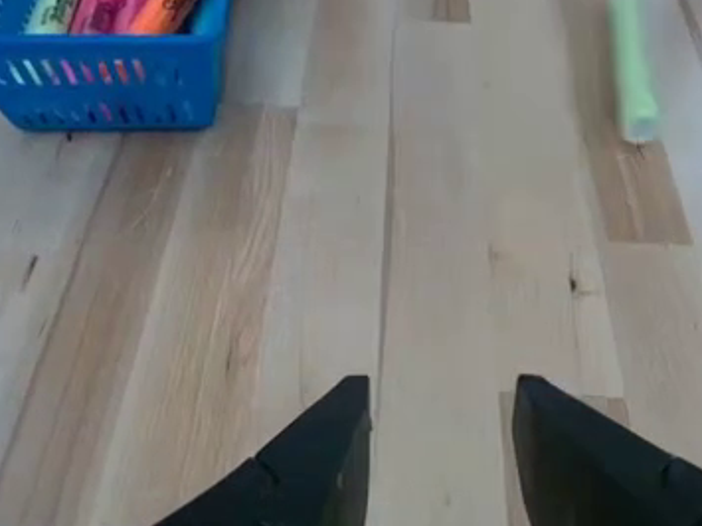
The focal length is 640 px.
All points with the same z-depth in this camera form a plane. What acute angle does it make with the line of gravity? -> 53°.
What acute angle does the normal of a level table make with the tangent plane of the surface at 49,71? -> 9°.
